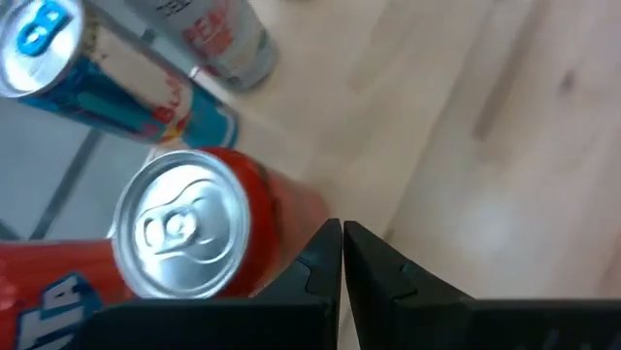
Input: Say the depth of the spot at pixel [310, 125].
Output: Approx. 23.3 centimeters
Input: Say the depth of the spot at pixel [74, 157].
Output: Approx. 137.4 centimeters
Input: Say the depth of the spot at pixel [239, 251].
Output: Approx. 10.2 centimeters
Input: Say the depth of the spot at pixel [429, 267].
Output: Approx. 24.1 centimeters
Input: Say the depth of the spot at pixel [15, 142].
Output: Approx. 146.8 centimeters
